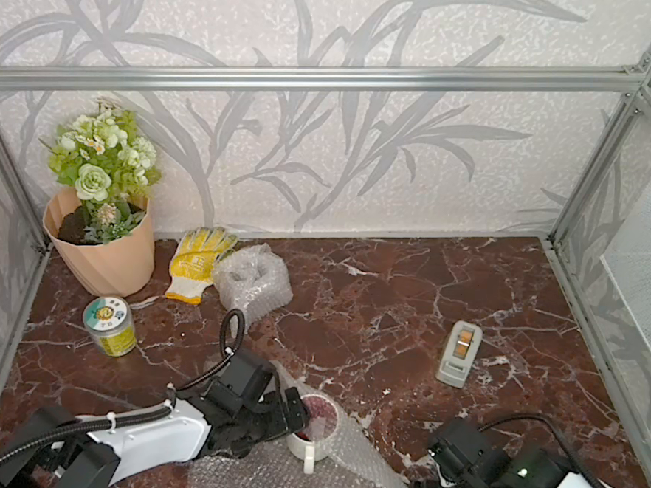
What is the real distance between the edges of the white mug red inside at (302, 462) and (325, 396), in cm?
11.0
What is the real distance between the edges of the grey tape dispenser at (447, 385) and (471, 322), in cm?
12.6
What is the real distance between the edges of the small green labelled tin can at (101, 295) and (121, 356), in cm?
12.1
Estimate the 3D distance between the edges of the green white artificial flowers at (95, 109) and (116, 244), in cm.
24.0
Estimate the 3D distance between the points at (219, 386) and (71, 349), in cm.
44.6
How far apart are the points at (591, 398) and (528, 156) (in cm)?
49.0
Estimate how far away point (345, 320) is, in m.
1.09
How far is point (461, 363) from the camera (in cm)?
98.8
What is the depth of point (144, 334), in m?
1.07
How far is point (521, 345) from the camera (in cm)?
104.8
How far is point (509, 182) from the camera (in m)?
1.17
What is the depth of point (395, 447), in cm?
92.0
